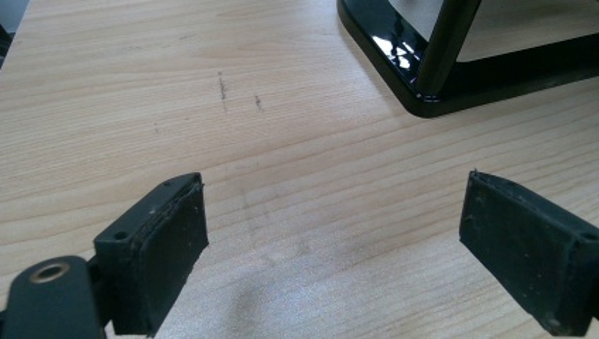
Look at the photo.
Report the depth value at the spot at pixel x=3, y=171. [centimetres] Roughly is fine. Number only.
17

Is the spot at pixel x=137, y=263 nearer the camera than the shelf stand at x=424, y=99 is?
Yes

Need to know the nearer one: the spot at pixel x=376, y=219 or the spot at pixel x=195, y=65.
spot at pixel x=376, y=219

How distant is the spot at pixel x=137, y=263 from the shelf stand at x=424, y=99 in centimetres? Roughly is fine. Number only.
17

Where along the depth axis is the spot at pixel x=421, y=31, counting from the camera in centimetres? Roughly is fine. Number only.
22

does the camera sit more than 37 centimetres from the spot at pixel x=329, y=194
No

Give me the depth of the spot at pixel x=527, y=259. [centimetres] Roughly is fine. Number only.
7

